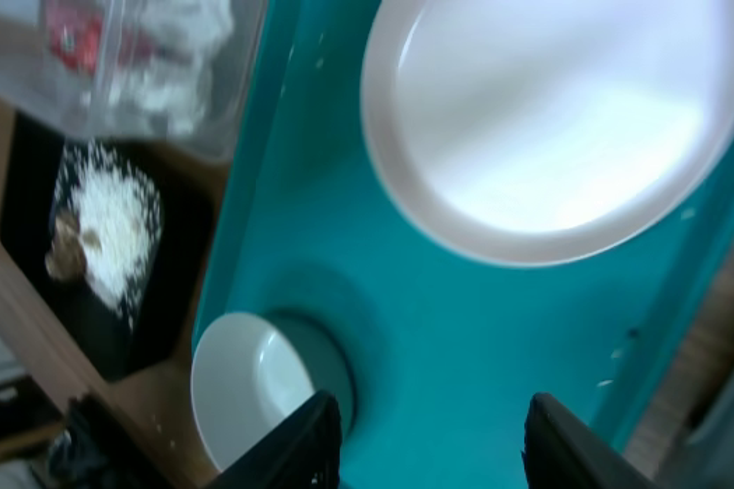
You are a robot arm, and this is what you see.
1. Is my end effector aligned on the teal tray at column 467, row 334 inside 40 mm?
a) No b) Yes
a
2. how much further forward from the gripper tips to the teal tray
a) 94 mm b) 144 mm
b
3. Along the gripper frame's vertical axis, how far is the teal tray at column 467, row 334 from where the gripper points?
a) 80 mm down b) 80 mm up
a
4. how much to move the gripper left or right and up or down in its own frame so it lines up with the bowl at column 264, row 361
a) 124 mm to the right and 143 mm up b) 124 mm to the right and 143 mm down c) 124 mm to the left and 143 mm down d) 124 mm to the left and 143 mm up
c
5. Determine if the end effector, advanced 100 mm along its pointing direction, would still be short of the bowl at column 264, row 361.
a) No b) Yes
b
